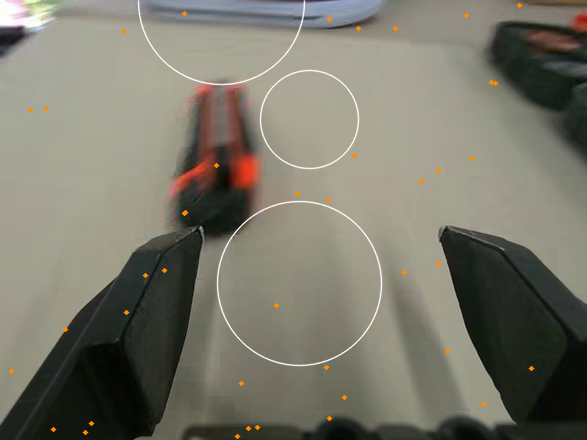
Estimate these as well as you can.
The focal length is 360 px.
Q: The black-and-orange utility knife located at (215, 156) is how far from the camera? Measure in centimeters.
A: 15.9
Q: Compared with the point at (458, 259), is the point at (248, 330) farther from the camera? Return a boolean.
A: True
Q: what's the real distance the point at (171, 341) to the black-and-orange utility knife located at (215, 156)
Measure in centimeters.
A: 10.0
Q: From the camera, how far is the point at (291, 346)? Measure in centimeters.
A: 11.9
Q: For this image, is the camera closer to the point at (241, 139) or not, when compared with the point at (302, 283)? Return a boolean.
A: False
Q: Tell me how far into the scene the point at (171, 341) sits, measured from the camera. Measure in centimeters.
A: 7.6
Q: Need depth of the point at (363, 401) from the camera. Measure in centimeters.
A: 10.9
